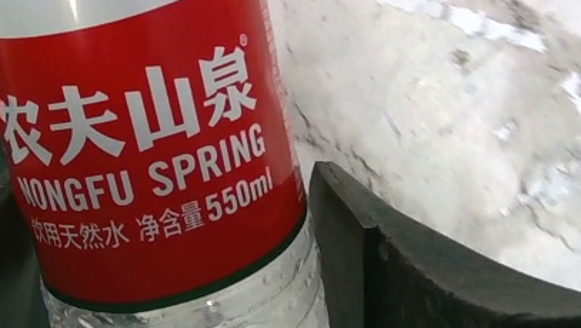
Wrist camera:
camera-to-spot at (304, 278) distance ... 12.6 centimeters.
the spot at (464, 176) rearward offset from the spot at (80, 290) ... 12.1 centimeters.
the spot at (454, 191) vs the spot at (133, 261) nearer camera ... The spot at (133, 261).
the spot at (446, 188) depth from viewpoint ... 23.0 centimeters.
